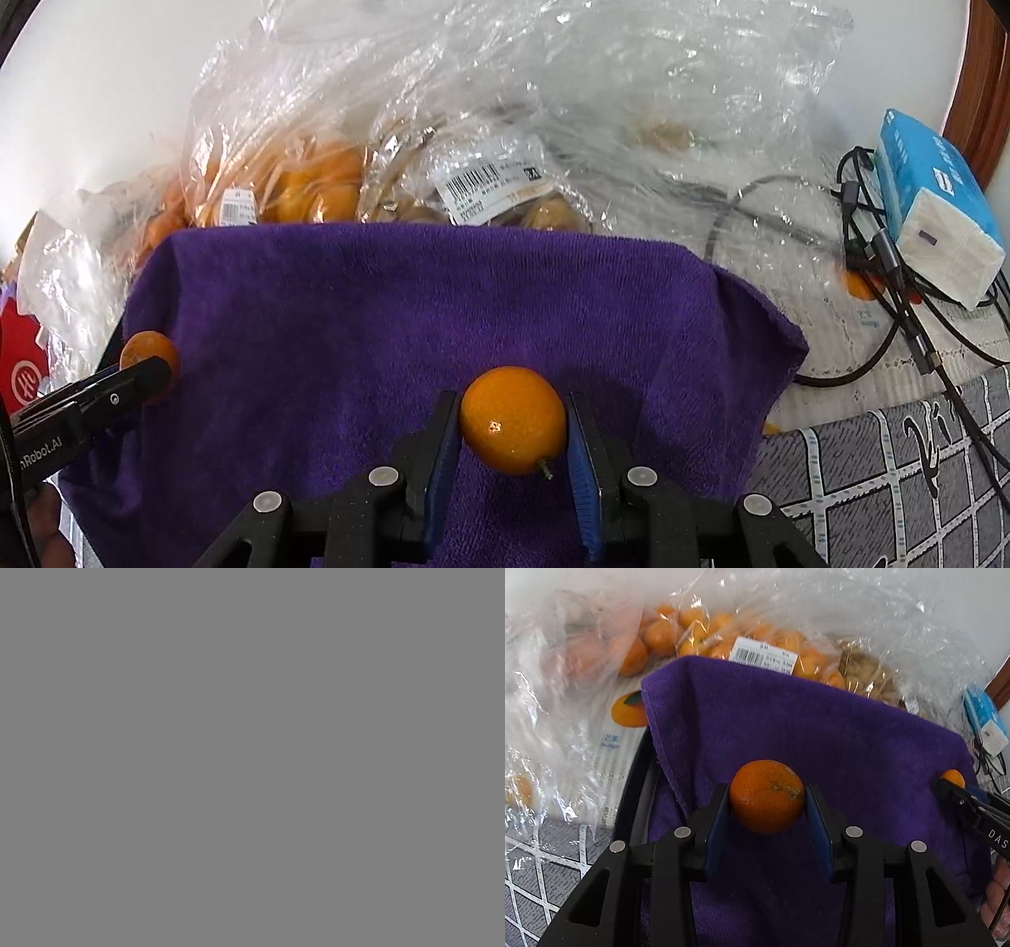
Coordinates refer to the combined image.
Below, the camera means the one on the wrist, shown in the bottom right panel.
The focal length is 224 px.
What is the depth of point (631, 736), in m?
0.145
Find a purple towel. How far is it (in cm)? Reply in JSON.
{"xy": [807, 735], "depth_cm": 17.7}
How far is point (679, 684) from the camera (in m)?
0.141
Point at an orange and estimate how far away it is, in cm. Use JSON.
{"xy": [766, 796], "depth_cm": 10.1}
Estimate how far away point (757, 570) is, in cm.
16.6
